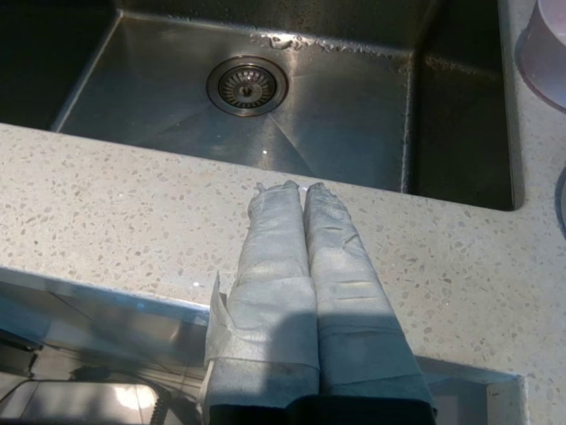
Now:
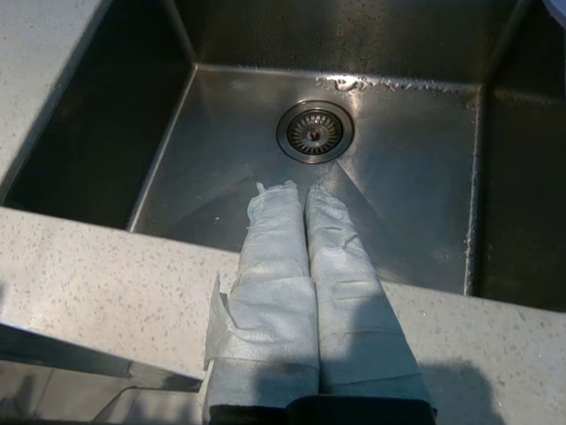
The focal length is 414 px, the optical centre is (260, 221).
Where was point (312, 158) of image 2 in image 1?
[243, 111]
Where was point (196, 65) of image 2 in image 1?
[122, 11]
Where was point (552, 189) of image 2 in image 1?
[489, 107]
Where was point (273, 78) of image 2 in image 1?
[205, 32]
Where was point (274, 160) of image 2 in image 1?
[204, 111]
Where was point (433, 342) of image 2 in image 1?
[375, 240]
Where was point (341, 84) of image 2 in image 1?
[276, 42]
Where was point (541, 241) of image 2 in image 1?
[479, 160]
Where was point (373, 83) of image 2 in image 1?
[308, 43]
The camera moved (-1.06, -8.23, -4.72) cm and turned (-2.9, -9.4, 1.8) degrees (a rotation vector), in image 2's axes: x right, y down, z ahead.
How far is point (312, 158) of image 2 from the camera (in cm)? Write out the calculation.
Match in image 1: (243, 111)
Lens distortion: small
Without the rotation = (243, 111) rotated by (2.9, 9.4, -1.8) degrees = (308, 87)
Parallax in y = 87 - 158 = -71 px
Pixels from centre = 87 - 221 = -134 px
Depth = (focal length × move down - pixels from centre × move ahead) / parallax = (414 × (-8.23) - (-134) × (-4.72)) / (-71) = (-3407.22 - 632.48) / (-71) = -4039.7 / (-71) = 56.9 cm
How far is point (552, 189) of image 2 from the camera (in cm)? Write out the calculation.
Match in image 1: (489, 107)
Lens distortion: small
Without the rotation = (489, 107) rotated by (2.9, 9.4, -1.8) degrees = (588, 60)
Parallax in y = 60 - 189 = -129 px
Pixels from centre = 60 - 221 = -161 px
Depth = (focal length × move down - pixels from centre × move ahead) / parallax = (414 × (-8.23) - (-161) × (-4.72)) / (-129) = (-3407.22 - 759.92) / (-129) = -4167.14 / (-129) = 32.3 cm
